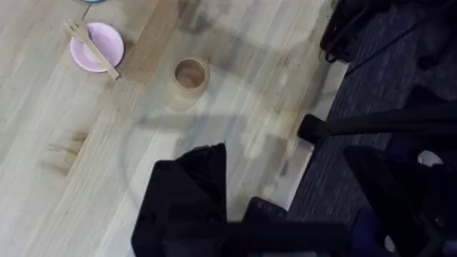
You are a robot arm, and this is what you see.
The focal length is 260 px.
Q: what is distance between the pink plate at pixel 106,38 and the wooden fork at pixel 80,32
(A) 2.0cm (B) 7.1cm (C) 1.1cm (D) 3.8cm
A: (D) 3.8cm
